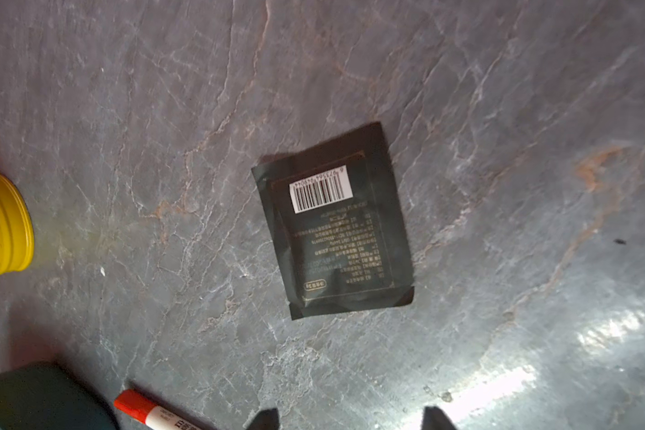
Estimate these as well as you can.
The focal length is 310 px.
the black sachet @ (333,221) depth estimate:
0.172 m
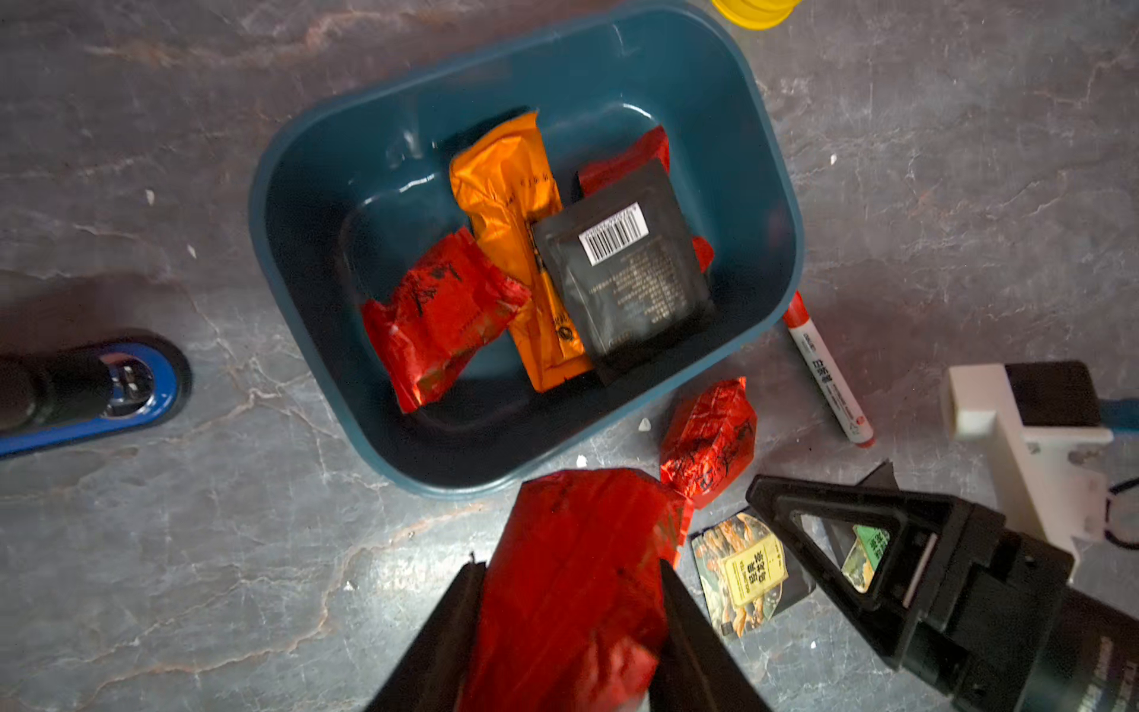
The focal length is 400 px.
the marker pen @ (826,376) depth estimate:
0.289 m
